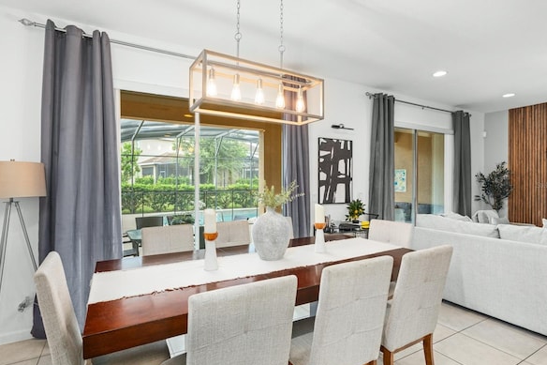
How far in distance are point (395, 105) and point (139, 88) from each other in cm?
395

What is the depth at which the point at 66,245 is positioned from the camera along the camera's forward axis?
100 inches

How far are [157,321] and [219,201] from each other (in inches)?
144

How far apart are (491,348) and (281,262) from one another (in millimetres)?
1854

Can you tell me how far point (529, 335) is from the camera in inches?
102

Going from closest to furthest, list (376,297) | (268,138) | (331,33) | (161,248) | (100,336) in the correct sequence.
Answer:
1. (100,336)
2. (376,297)
3. (161,248)
4. (331,33)
5. (268,138)

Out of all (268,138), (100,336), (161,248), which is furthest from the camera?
(268,138)

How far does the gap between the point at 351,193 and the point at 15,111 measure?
13.0ft

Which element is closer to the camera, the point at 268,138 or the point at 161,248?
the point at 161,248

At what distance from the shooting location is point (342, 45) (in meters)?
3.25

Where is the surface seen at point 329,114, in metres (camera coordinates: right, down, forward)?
(0.79, -0.96, 4.36)

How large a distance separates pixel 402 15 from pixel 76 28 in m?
2.81

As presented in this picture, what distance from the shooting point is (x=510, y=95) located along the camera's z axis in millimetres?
5127

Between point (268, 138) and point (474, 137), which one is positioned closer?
point (268, 138)

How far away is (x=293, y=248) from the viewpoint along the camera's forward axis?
250 cm

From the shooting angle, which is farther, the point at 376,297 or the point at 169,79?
the point at 169,79

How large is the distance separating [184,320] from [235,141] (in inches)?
155

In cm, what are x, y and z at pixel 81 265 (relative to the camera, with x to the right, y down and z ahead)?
(-170, 73, 269)

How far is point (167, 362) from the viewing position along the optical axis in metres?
1.44

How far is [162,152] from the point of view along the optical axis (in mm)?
3898

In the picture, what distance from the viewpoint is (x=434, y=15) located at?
2.66m

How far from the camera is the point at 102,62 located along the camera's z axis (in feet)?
9.14

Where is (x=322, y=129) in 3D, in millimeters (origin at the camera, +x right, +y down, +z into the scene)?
(684, -730, 4284)
